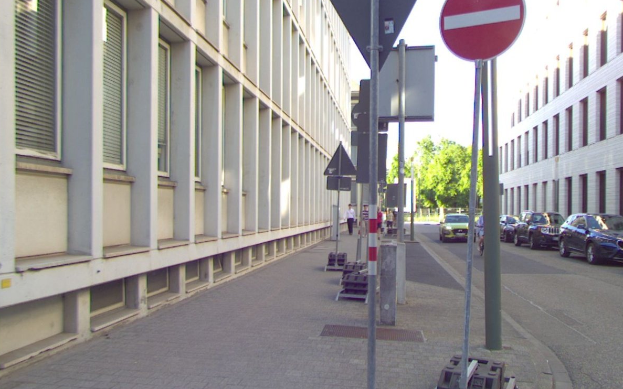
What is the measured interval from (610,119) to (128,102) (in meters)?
25.0

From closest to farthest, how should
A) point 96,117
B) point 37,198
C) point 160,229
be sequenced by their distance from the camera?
point 37,198, point 96,117, point 160,229

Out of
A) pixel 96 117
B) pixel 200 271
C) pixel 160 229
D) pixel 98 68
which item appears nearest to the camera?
pixel 98 68

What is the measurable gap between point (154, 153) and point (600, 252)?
14061mm

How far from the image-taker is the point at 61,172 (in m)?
5.42

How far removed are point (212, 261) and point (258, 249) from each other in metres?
3.05

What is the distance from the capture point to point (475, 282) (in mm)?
11455

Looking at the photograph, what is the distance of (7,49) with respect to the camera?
4.76 metres

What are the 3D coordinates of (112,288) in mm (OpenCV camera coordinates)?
(-2446, 1116, 6547)

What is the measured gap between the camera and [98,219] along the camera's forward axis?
5.94 metres

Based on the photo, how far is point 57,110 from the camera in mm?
5435

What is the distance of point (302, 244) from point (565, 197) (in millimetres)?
20453

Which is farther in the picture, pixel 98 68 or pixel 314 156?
pixel 314 156

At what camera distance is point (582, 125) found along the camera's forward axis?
2874 cm

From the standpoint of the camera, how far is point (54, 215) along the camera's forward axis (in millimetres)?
5272

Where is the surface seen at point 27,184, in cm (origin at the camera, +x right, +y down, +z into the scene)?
(-256, -9, 486)

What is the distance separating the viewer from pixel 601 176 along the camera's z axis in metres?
26.3

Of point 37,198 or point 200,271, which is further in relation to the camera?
point 200,271

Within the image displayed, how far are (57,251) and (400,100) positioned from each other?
581 centimetres

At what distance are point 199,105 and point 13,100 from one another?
16.3 feet

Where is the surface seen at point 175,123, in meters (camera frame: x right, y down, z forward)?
(-2.06, -1.03, 8.10)

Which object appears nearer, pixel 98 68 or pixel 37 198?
pixel 37 198

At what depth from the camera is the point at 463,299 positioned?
8793 mm
